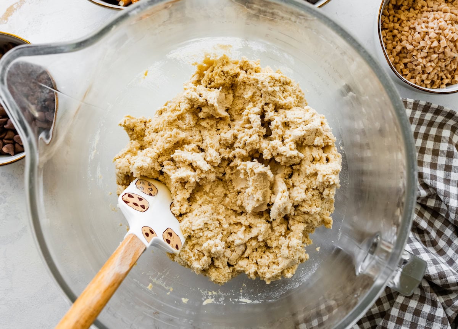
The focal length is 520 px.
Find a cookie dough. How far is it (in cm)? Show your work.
Position in the image: (239, 169)
Endpoints: (191, 77), (292, 275)
Span in the image = √((292 - 191)² + (275 - 77)²) = 222 px
Physical span ≈ 15.6 cm
Distance = focal length · physical span / span in the image = 520 · 15.6 / 222 = 36.5 cm
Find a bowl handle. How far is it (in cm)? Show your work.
Position in the image: (407, 273)
Endpoints: (399, 292), (416, 255)
Span in the image = √((416 - 399)² + (292 - 255)²) = 41 px
Physical span ≈ 2.5 cm
Distance = focal length · physical span / span in the image = 520 · 2.5 / 41 = 31.7 cm
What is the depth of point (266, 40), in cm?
39.7
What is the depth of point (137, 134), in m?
0.375
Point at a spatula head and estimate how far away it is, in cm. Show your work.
Position in the image: (151, 214)
Endpoints: (132, 182), (174, 252)
Span in the image = √((174 - 132)² + (252 - 182)²) = 82 px
Physical span ≈ 5.6 cm
Distance = focal length · physical span / span in the image = 520 · 5.6 / 82 = 35.5 cm
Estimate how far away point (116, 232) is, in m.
0.404
